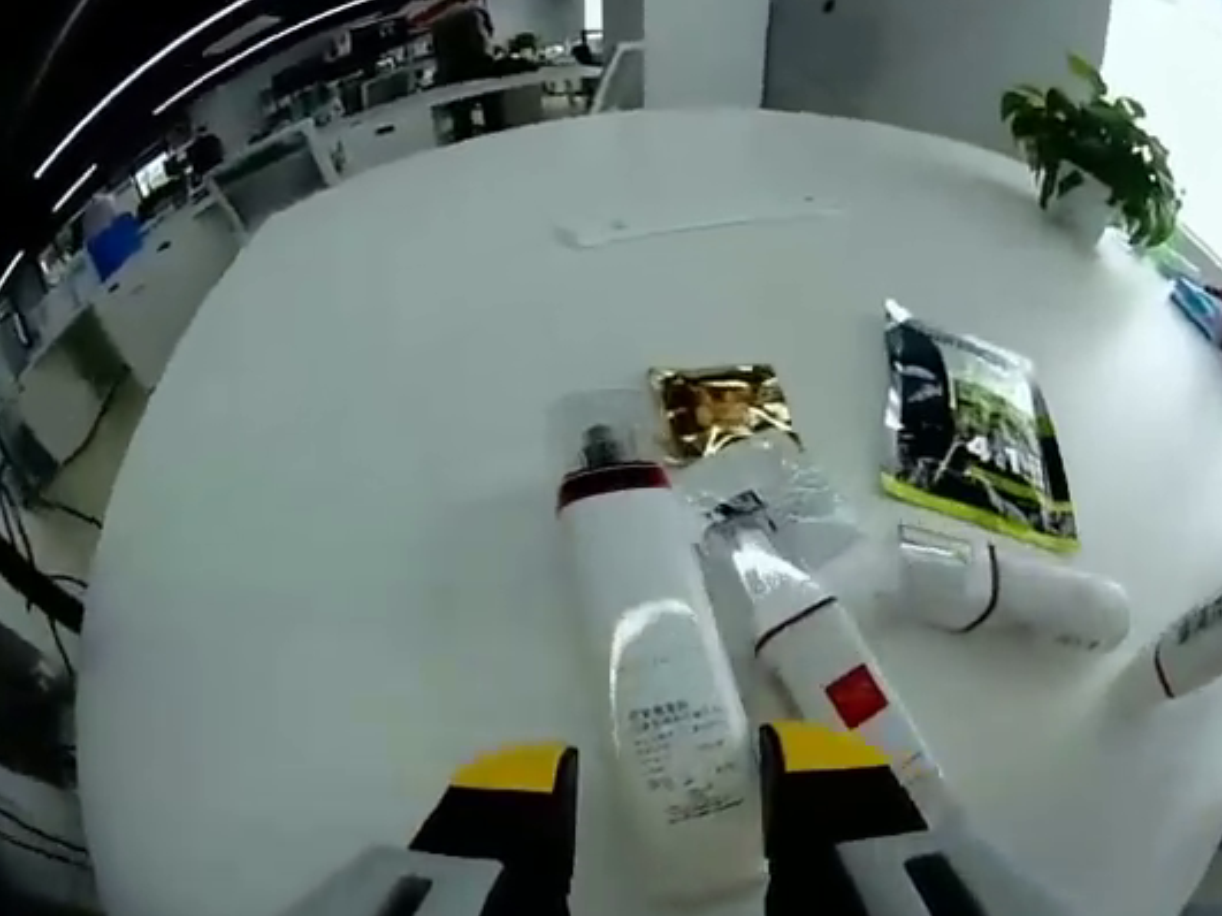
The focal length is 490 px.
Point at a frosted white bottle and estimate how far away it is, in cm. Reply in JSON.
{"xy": [682, 735], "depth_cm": 11.4}
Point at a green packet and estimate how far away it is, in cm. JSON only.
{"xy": [970, 426], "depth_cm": 21.5}
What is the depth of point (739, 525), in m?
0.187
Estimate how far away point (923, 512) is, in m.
0.191
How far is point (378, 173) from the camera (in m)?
0.577
